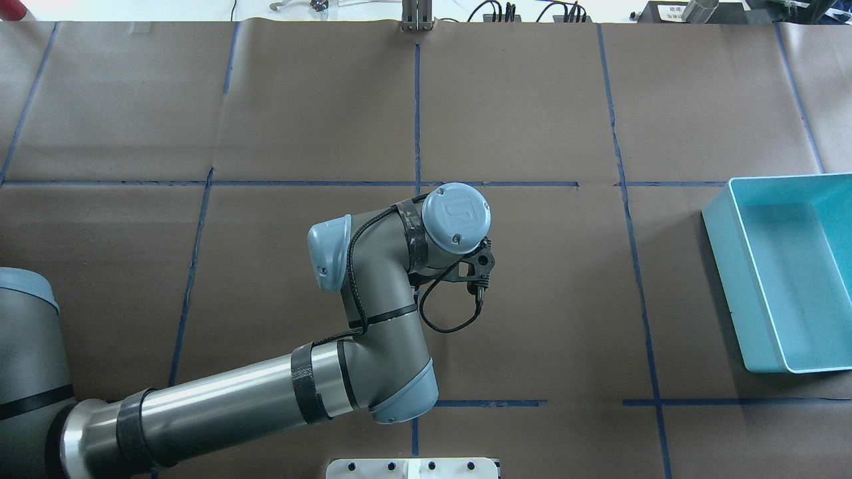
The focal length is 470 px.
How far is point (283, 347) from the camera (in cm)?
78.9
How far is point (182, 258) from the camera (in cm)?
83.6
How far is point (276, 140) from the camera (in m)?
0.931
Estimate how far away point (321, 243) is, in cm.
46.9
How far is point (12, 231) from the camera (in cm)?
85.5
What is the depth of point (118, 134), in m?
0.931
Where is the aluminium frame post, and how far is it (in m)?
(416, 14), 0.991 m
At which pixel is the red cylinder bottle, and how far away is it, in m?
(10, 10), 1.141 m
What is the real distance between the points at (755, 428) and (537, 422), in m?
0.349
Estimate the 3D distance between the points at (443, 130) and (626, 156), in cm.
36.7
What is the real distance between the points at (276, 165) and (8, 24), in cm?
72.1
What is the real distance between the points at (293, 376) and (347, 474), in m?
0.329
